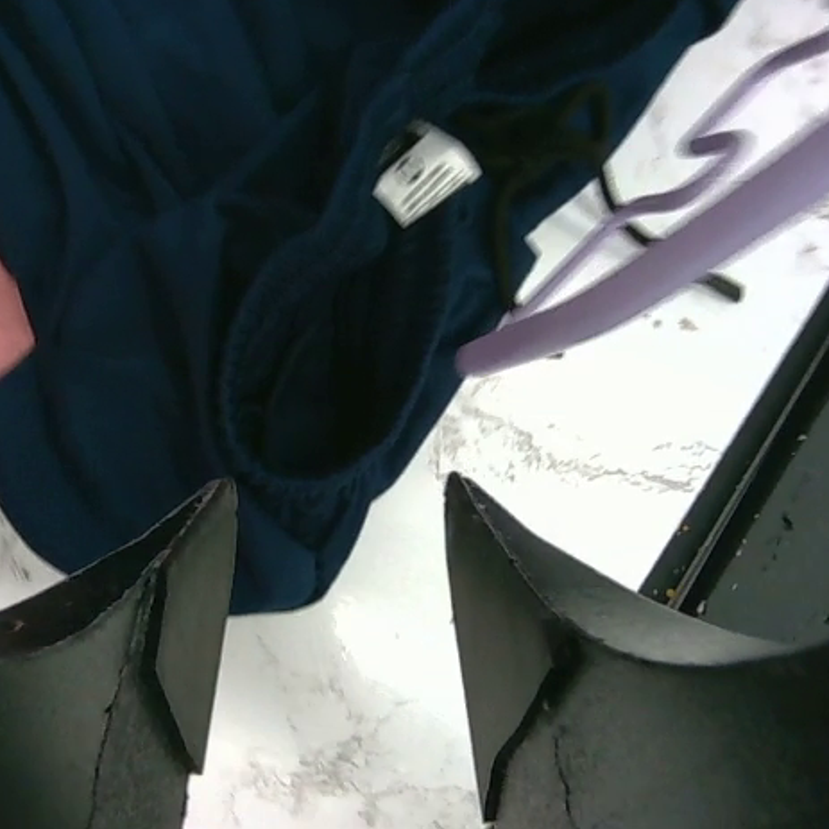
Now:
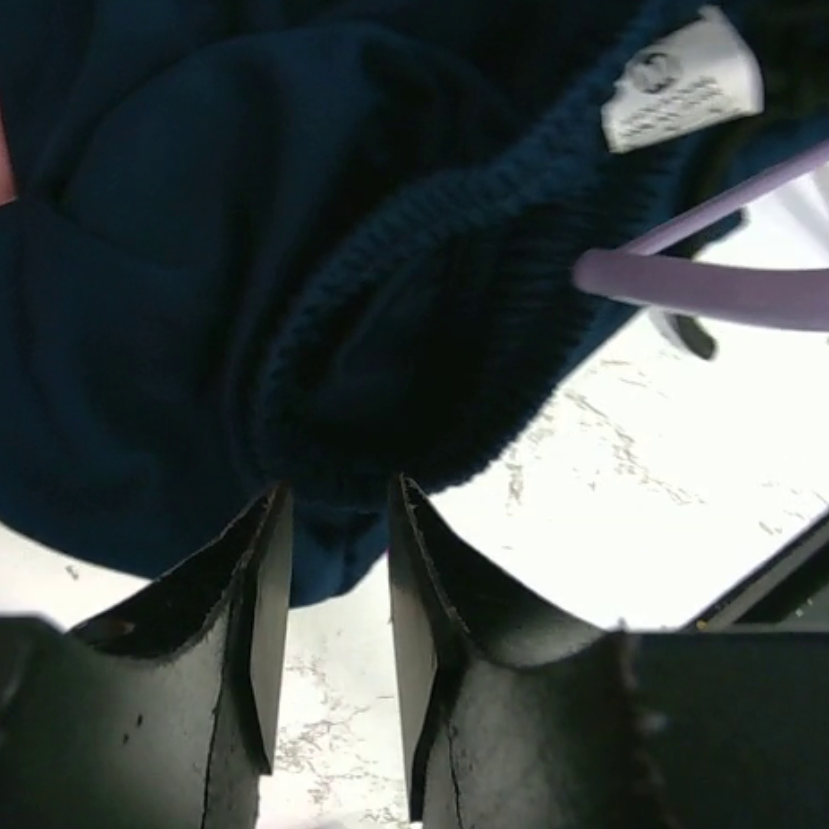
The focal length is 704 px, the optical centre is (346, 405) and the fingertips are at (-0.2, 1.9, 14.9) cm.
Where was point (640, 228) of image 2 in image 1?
[450, 266]
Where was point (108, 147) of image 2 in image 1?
[87, 298]
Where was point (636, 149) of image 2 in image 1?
[418, 219]
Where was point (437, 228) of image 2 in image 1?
[300, 283]
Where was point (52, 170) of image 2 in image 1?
[54, 327]
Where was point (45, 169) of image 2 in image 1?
[51, 328]
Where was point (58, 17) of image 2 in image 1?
[49, 241]
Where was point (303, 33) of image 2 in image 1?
[181, 209]
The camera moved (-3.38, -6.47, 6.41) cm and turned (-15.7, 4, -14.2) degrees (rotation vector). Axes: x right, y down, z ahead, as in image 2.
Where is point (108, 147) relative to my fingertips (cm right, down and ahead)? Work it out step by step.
Same point in image 1: (87, 298)
Lens distortion: small
Corrected for the turn = (87, 298) rotated by (15.7, -4, 14.2) degrees = (65, 4)
Parallax in y = 4 - 147 = -143 px
Pixels from centre = 4 - 405 = -401 px
Depth = (focal length × move down - pixels from centre × move ahead) / parallax = (704 × (-6.47) - (-401) × 6.41) / (-143) = (-4554.88 - (-2570.41)) / (-143) = -1984.47 / (-143) = 13.9 cm
Right of the camera = (x - centre x) × depth / focal length = (108 - 346) × 13.9 / 704 = -4.7 cm
Down from the camera = (y - centre y) × depth / focal length = (147 - 405) × 13.9 / 704 = -5.1 cm
Offset = (right, down, depth) - fingertips = (-4.7, -5.1, 13.9) - (-0.2, 1.9, 14.9) = (-4.5, -7.0, -1.0) cm
Between the fingers? no
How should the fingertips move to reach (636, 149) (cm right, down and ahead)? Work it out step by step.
Same point in image 1: (418, 219)
Lens distortion: small
Corrected for the turn = (418, 219) rotated by (15.7, -4, 14.2) degrees = (448, 16)
Parallax in x = 448 - 636 = -188 px
Pixels from centre = 448 - 346 = 102 px
Depth = (focal length × move right - pixels from centre × move ahead) / parallax = (704 × (-3.38) - 102 × 6.41) / (-188) = (-2379.52 - 653.82) / (-188) = -3033.34 / (-188) = 16.1 cm
Right of the camera = (x - centre x) × depth / focal length = (636 - 346) × 16.1 / 704 = 6.6 cm
Down from the camera = (y - centre y) × depth / focal length = (149 - 405) × 16.1 / 704 = -5.9 cm
Offset = (right, down, depth) - fingertips = (6.6, -5.9, 16.1) - (-0.2, 1.9, 14.9) = (6.8, -7.8, 1.2) cm
Between the fingers? no
